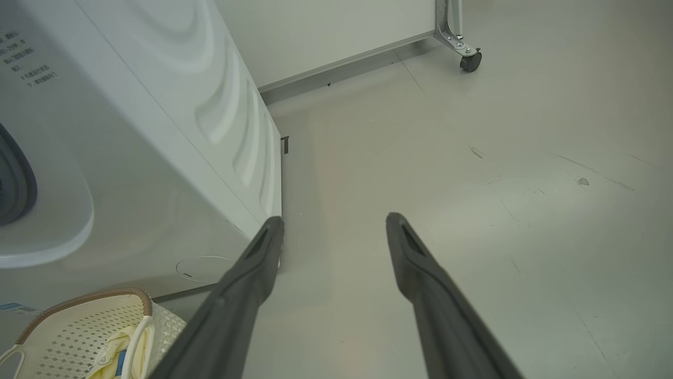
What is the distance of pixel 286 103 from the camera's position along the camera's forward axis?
0.925 m

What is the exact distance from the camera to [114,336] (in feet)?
1.538

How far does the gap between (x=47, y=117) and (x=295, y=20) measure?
27.15 inches

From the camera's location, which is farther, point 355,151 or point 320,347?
point 355,151

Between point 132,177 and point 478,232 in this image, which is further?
point 478,232

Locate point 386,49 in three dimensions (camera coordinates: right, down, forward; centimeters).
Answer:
(17.5, -46.9, 86.3)

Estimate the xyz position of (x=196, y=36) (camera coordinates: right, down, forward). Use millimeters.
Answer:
(-217, -241, 400)

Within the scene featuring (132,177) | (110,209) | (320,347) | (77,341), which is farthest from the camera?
(77,341)

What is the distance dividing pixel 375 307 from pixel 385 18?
2.684 feet

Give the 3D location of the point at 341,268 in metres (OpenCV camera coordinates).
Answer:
(0.013, 0.150, 0.485)

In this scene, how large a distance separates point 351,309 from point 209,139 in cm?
34.8

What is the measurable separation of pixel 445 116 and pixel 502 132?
143 millimetres

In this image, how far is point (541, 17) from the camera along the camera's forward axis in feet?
2.888

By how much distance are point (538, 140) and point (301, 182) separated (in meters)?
0.557

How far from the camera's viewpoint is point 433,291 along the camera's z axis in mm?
72

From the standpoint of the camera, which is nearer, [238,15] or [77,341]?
[77,341]

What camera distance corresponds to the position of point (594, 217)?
17.09 inches

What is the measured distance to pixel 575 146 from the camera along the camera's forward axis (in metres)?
0.534

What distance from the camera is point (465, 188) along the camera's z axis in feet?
1.763

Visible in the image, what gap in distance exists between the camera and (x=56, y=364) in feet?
1.423

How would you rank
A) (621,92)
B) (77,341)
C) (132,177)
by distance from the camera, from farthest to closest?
1. (621,92)
2. (77,341)
3. (132,177)

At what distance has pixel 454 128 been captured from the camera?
0.651 meters
